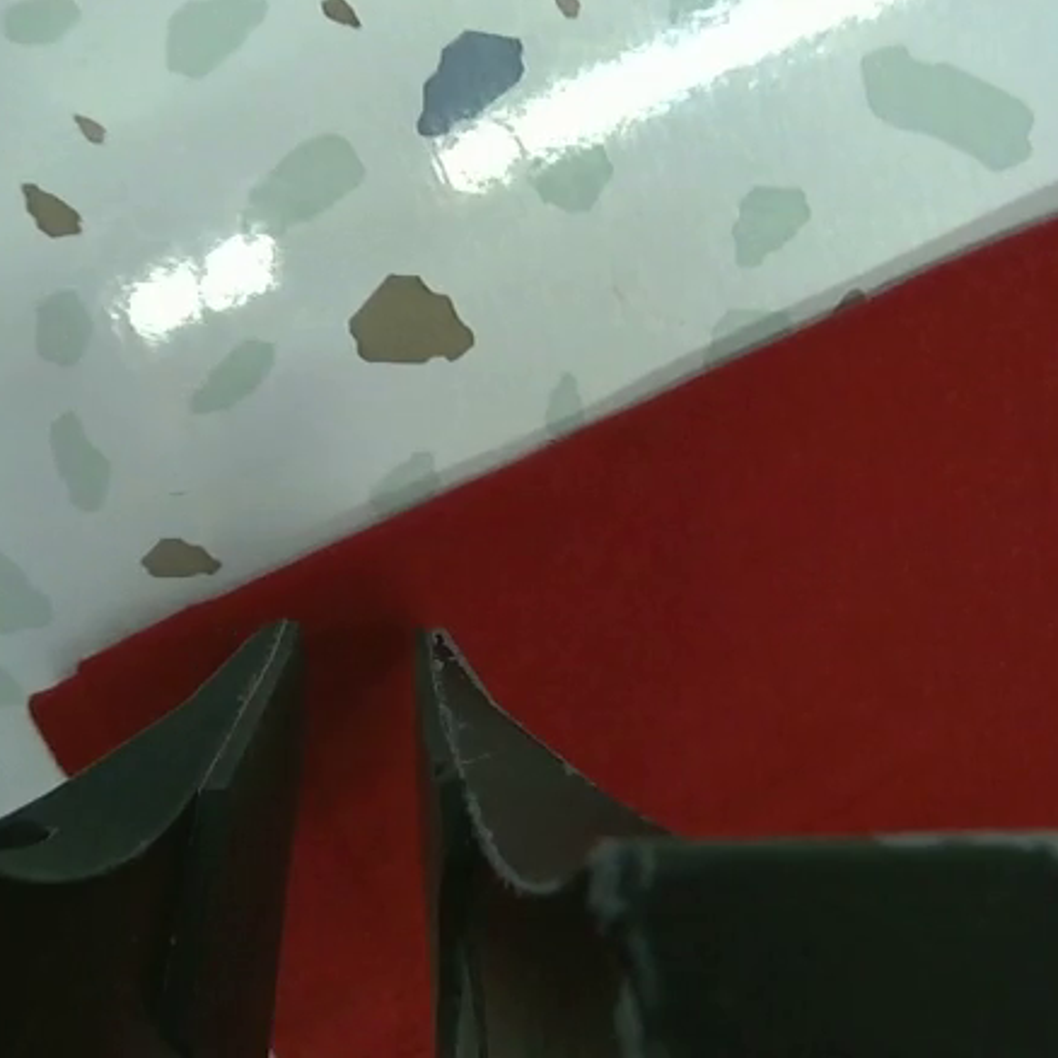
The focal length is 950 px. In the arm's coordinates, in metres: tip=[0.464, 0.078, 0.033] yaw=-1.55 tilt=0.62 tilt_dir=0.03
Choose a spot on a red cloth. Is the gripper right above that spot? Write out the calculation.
Red cloth: at (839, 588)
Spot straight below the gripper: (358, 611)
Gap right in the image: about 0.084 m
Gap up in the image: about 0.004 m
Image right, in the arm's axes = (cos(yaw), sin(yaw)) = (cos(-1.55), sin(-1.55)) = (0.021, -1.000)
Image up, in the arm's axes = (-sin(yaw), cos(yaw)) = (1.000, 0.021)
Move = gap right * image right + gap up * image up = 0.084 * (0.021, -1.000) + 0.004 * (1.000, 0.021) = (0.006, -0.084) m
Target = tip + move = (0.464, 0.078) + (0.006, -0.084) = (0.470, -0.006) m
Length of the move = sqrt(0.006^2 + (-0.084)^2) = 0.084 m
Lined up (within 0.02 m)? 0.084 >= 0.02, so no
